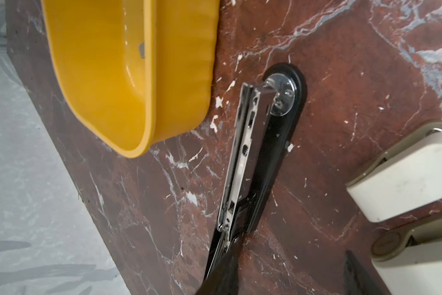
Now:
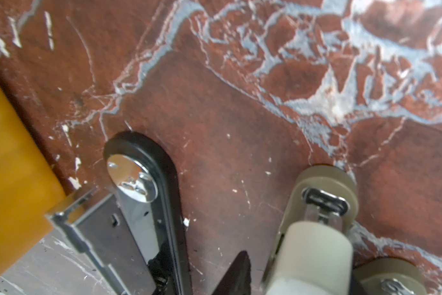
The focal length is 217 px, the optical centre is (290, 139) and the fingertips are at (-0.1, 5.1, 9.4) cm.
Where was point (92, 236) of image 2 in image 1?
[257, 108]
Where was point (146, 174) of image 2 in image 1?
[292, 91]
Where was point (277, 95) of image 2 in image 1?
[413, 46]
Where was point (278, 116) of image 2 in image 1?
[408, 62]
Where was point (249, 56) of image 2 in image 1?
[403, 17]
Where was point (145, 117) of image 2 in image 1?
[304, 54]
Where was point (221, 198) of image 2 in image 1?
[331, 127]
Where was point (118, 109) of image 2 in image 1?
[287, 46]
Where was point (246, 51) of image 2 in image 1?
[402, 14]
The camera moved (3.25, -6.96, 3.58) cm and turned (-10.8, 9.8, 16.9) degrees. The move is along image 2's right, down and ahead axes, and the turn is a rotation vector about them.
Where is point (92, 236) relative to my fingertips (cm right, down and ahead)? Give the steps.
In image 1: (257, 108)
Lens distortion: small
With the camera's turn undone = (257, 108) rotated by (10.8, -9.8, -16.9) degrees = (201, 81)
Disparity in y = 81 - 236 = -155 px
Pixels from centre = 81 - 139 = -58 px
Depth = (focal length * move down - pixels from centre * move ahead) / disparity = (217 * (-6.96) - (-58) * 3.58) / (-155) = (-1510.32 - (-207.64)) / (-155) = -1302.68 / (-155) = 8.4 cm
Right of the camera ≈ -7.7 cm
Down from the camera ≈ 3.5 cm
Offset = (right, down, depth) - fingertips = (-7.7, 3.5, 8.4) - (-0.1, 5.1, 9.4) = (-7.6, -1.6, -1.0) cm
If I closed now, would that point be between the fingertips? no
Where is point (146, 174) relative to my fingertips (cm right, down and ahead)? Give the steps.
In image 1: (292, 91)
Lens distortion: small
With the camera's turn undone = (292, 91) rotated by (10.8, -9.8, -16.9) degrees = (232, 52)
Disparity in y = 52 - 174 = -122 px
Pixels from centre = 52 - 139 = -87 px
Depth = (focal length * move down - pixels from centre * move ahead) / disparity = (217 * (-6.96) - (-87) * 3.58) / (-122) = (-1510.32 - (-311.46)) / (-122) = -1198.86 / (-122) = 9.8 cm
Right of the camera = (x - centre x) * depth / focal length = (146 - 290) * 9.8 / 217 = -6.5 cm
Down from the camera = (y - centre y) * depth / focal length = (174 - 139) * 9.8 / 217 = 1.6 cm
Offset = (right, down, depth) - fingertips = (-6.5, 1.6, 9.8) - (-0.1, 5.1, 9.4) = (-6.4, -3.5, 0.4) cm
If I closed now, would that point be between the fingertips? no
